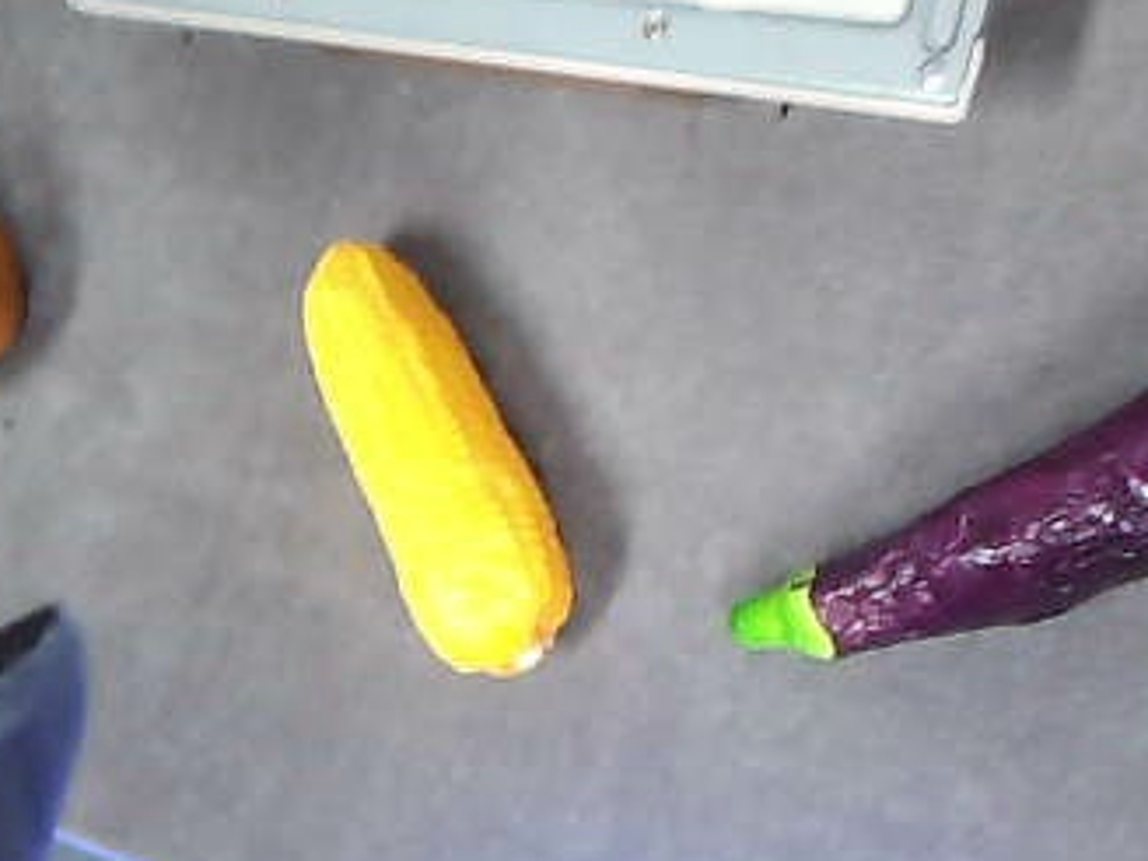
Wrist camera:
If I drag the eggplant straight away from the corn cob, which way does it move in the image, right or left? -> right
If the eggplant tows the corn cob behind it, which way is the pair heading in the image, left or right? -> right
